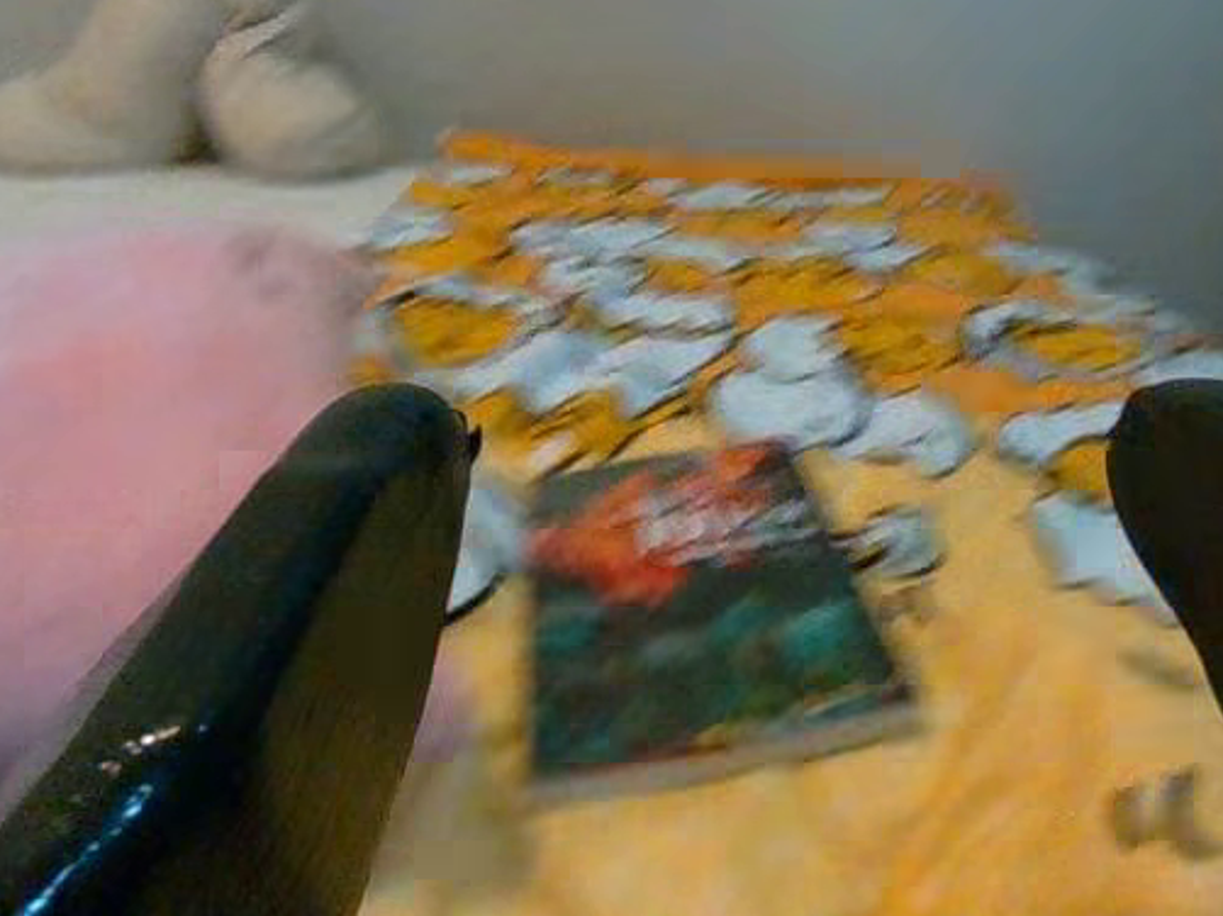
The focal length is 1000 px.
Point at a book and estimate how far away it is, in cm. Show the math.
Position in the image: (707, 644)
Edges: (535, 644), (856, 588)
Size in pixels = sqrt((856 - 535)**2 + (644 - 588)**2) = 326 px
Real size ~ 13.1 cm
Distance from the camera = focal length * real size / size in pixels = 1000 * 13.1 / 326 = 40.2 cm
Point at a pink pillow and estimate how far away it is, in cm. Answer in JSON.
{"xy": [132, 371], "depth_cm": 34.7}
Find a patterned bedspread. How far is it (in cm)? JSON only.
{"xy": [605, 303], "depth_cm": 83.7}
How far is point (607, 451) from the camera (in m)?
0.584
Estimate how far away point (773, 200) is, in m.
1.213
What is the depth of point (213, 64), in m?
1.159
